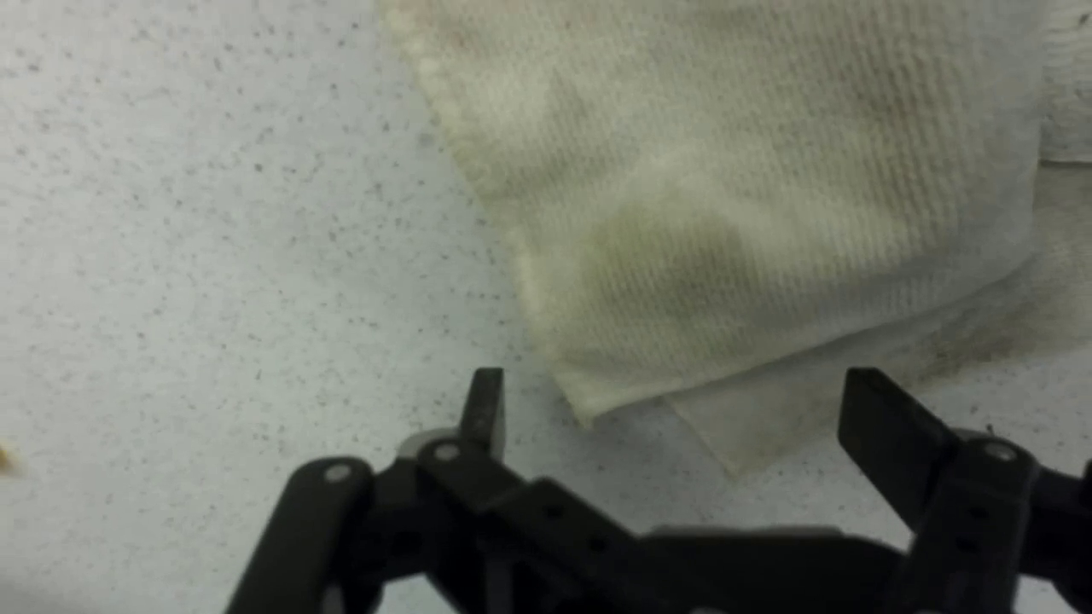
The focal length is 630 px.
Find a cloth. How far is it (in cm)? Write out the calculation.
Position in the image: (725, 214)
Opposite edges: (486, 211), (1031, 211)
Span in pixels = 1031 − 486 = 545 px
Real span ≈ 11.8 cm
Distance = focal length × real span ÷ span in pixels = 630 × 11.8 ÷ 545 = 13.6 cm
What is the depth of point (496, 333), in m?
0.182
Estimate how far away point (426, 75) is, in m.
0.144
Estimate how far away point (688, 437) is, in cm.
19.8
